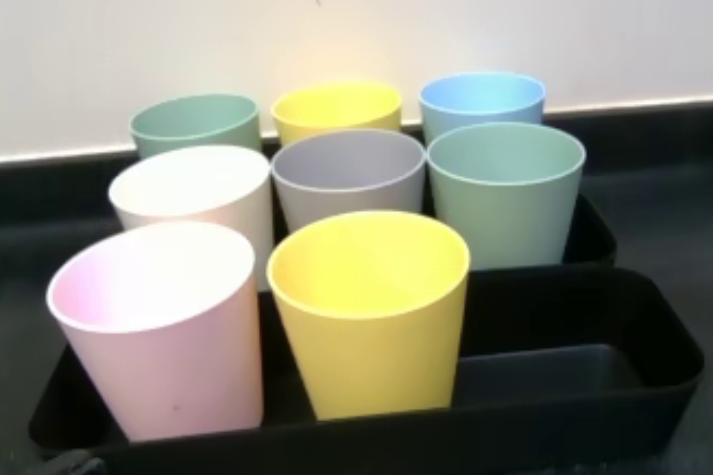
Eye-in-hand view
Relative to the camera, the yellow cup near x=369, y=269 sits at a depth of 29.6 centimeters.
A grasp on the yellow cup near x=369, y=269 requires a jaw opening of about 6.2 centimeters.
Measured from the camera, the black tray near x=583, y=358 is 33.7 centimeters away.
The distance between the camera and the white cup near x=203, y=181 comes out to 35.7 centimeters.
